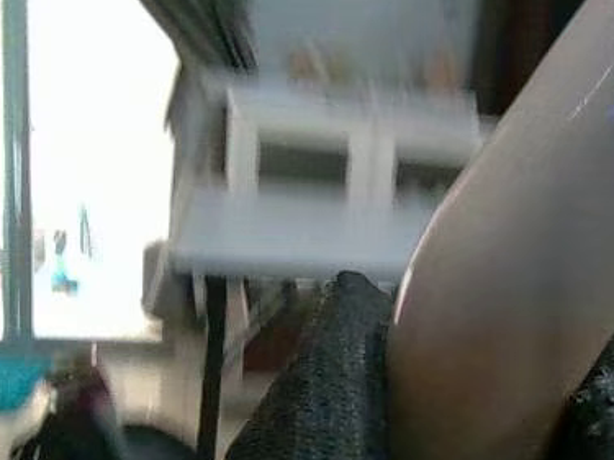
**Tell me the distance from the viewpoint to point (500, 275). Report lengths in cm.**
Around 6.3 cm.

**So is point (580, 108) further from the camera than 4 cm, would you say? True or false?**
true

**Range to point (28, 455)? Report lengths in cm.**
Close to 105.3 cm.

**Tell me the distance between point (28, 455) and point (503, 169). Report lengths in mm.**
About 1137 mm, straight-line.

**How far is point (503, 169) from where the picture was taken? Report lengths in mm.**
I'd say 66 mm.

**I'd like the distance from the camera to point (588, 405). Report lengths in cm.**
6.4 cm or so.

